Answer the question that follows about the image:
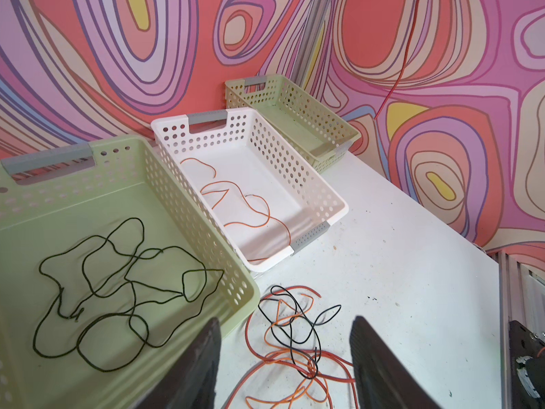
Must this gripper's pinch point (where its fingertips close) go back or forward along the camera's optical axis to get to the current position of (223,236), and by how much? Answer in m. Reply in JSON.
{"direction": "forward", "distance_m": 0.198}

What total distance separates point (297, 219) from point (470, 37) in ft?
1.649

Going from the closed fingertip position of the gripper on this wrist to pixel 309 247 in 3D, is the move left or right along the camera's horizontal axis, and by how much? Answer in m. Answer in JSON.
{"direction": "right", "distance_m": 0.064}

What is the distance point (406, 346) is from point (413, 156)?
0.463 m

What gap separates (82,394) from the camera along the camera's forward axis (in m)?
0.235

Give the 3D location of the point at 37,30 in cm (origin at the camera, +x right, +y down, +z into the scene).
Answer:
(-29.2, -20.3, 30.1)

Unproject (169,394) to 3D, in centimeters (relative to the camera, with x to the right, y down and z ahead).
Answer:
(-2.6, 4.6, 6.1)

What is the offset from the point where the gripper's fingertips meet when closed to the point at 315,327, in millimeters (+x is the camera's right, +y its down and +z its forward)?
(58, 117, 234)

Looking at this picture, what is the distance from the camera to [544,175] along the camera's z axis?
45.2 cm

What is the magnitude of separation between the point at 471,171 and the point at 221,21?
0.658m

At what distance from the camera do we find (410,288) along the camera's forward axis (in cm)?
41.3

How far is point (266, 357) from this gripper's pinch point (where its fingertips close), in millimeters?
236

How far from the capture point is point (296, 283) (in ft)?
1.191

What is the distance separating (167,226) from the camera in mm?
363

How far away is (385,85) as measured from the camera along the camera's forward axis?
1.912 ft

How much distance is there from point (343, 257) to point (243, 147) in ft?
1.023

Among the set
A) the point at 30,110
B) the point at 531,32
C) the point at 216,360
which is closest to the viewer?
the point at 216,360

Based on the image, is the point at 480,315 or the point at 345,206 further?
the point at 480,315

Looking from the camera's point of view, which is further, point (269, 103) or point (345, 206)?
point (269, 103)

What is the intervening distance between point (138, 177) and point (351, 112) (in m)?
0.584

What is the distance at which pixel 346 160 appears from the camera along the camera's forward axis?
624 millimetres

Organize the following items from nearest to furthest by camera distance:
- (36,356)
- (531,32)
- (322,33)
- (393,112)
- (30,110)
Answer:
(36,356) < (30,110) < (531,32) < (393,112) < (322,33)

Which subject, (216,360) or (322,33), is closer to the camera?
(216,360)

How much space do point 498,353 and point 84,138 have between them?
795mm

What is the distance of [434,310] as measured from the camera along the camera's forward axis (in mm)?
397

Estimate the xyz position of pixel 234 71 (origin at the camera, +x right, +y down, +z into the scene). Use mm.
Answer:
(-90, -300, 554)

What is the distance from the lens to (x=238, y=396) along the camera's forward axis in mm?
263
